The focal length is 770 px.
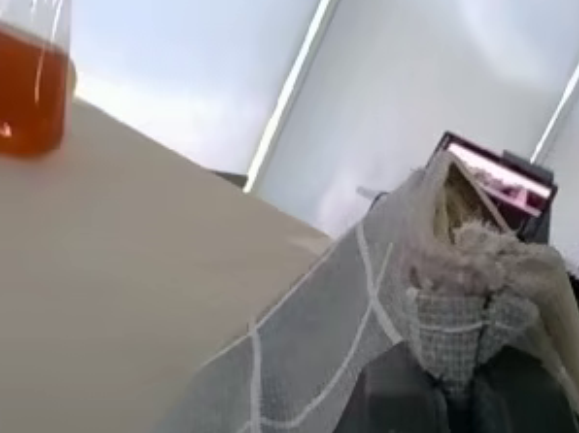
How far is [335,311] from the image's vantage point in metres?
0.141

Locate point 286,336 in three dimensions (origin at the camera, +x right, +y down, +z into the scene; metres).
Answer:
(0.000, 0.023, 0.145)

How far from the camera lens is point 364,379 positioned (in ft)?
0.253

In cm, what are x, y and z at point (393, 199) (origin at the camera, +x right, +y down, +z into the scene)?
(2.1, -0.3, 15.2)

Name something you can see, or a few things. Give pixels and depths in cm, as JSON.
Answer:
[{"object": "fabric", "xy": [461, 288], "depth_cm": 8.1}]

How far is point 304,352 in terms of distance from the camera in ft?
0.452

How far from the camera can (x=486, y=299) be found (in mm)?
81

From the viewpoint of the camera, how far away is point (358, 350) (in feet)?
0.423

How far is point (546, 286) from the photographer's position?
87 millimetres

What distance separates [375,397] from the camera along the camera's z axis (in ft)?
0.242

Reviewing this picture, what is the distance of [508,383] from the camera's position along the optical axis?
0.244 feet
